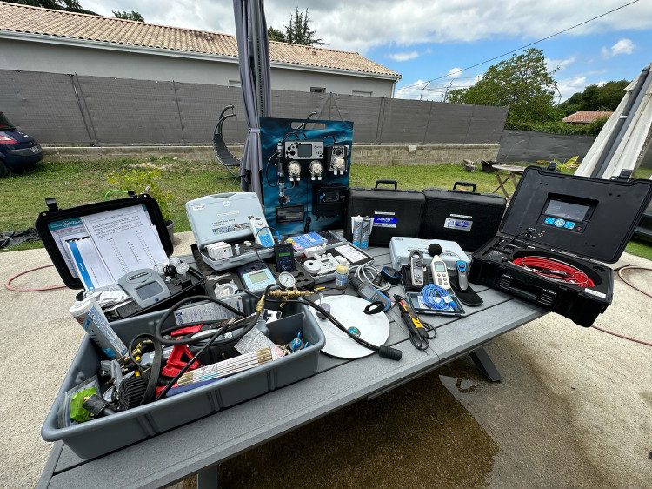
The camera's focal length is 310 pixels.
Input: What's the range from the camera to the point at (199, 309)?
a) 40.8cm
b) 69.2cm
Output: b
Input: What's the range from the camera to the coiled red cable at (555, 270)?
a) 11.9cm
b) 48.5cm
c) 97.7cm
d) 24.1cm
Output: c
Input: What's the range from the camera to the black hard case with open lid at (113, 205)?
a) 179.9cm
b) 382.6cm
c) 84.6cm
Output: c
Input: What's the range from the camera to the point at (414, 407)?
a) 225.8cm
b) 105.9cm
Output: b
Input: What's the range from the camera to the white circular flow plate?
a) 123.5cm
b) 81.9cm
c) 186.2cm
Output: b
